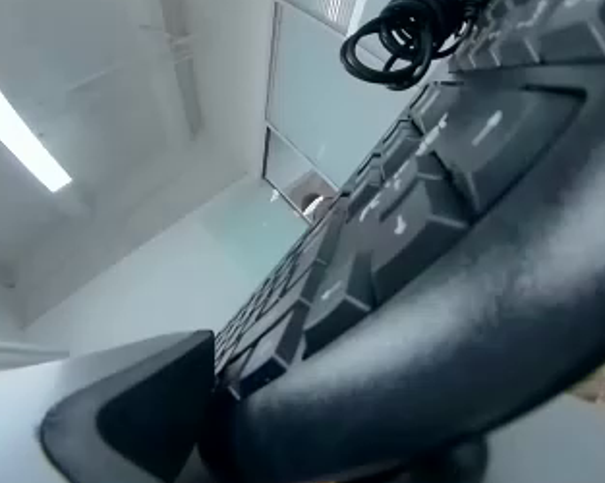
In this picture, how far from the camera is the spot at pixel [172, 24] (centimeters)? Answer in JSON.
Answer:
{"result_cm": 187}
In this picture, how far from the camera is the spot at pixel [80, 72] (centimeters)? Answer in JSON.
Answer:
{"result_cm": 160}
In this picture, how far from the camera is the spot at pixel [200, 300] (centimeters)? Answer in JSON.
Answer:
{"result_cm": 255}
